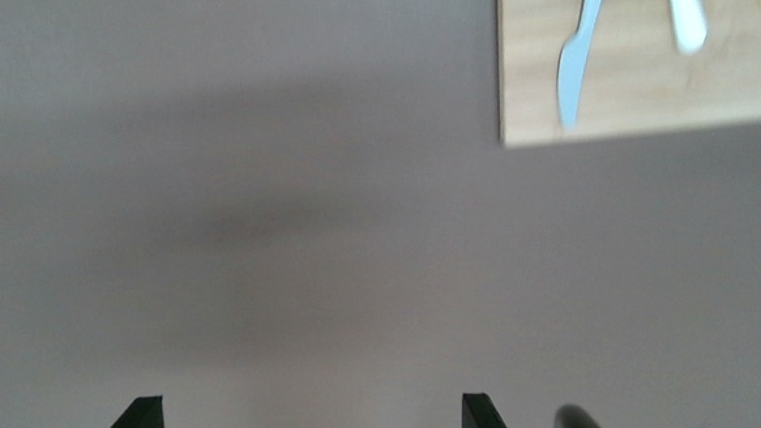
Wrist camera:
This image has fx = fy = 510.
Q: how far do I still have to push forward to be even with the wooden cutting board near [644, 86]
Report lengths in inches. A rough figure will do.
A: Roughly 12 in
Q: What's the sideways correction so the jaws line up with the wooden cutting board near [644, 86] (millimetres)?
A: Right by 278 mm
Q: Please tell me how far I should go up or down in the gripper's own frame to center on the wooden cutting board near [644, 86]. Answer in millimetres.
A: Up by 143 mm
